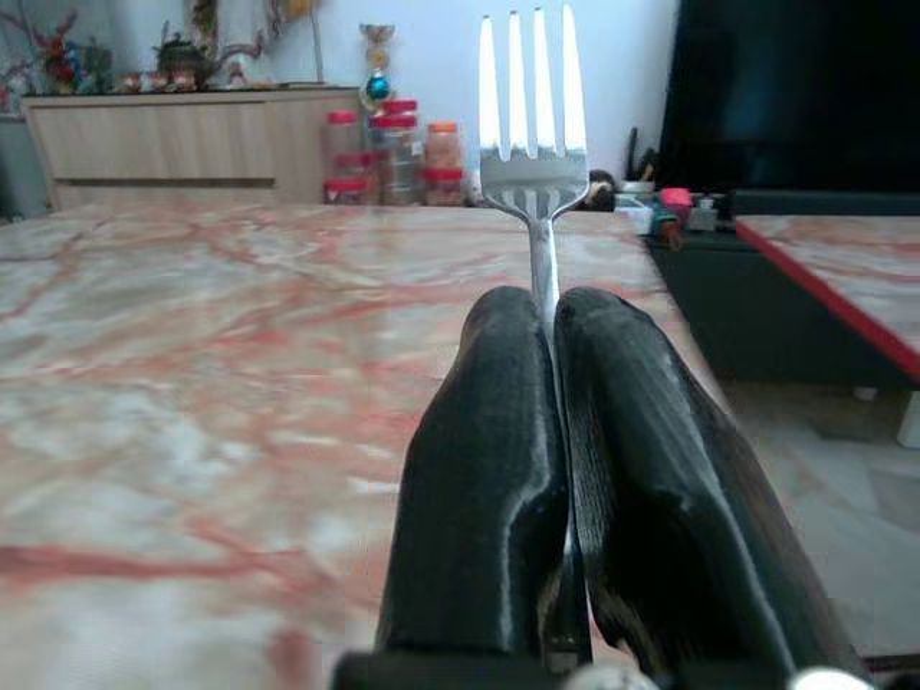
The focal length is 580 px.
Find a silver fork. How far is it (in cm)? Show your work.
Pixel: (532, 187)
Edges: (482, 179), (587, 174)
Apparent size = √((587 − 482)² + (179 − 174)²) = 105 px
True size ≈ 2.2 cm
Distance = focal length × true size / apparent size = 580 × 2.2 / 105 = 12.2 cm
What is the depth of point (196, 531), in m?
0.270
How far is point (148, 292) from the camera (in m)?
0.589
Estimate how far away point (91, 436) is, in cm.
34.4
